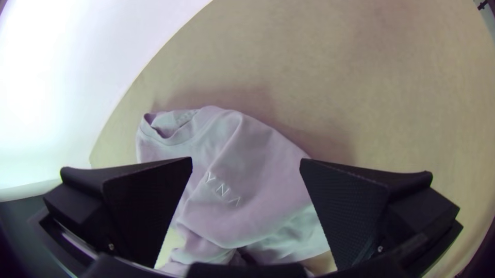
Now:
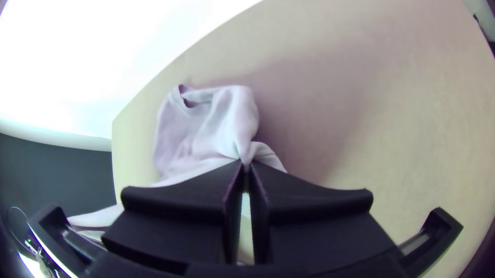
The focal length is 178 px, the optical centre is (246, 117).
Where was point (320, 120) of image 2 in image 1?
[345, 147]
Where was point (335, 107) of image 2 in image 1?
[361, 130]
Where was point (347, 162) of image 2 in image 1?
hidden
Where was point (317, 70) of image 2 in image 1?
[332, 84]
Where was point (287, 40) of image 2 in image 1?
[282, 43]
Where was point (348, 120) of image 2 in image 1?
[376, 142]
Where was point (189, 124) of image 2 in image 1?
hidden
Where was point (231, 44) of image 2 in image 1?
[201, 55]
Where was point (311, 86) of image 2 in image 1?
[329, 106]
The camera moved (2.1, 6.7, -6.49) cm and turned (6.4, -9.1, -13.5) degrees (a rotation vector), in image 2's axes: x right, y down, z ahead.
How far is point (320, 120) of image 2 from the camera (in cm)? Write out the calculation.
Match in image 1: (345, 147)
Lens distortion: too large to triangulate
Depth: about 19.6 cm
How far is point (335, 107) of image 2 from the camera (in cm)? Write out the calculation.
Match in image 1: (361, 130)
Lens distortion: too large to triangulate
Depth: about 18.9 cm
